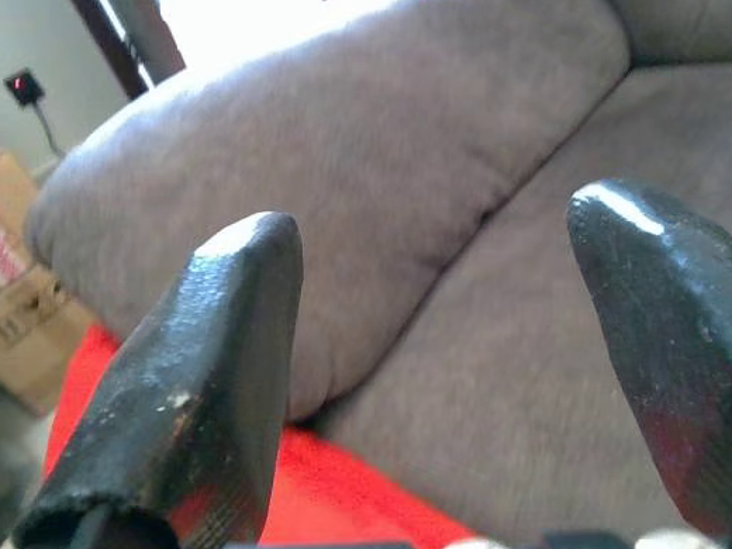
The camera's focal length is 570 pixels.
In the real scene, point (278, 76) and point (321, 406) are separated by twenty-four centimetres, point to point.
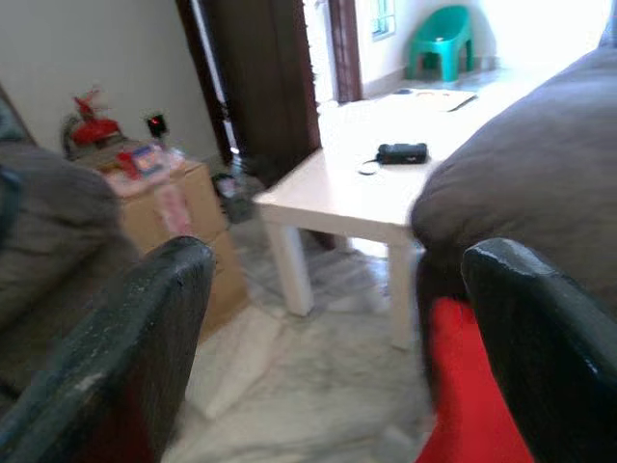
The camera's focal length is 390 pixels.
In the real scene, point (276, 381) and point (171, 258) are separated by eighty-six centimetres, point to point.
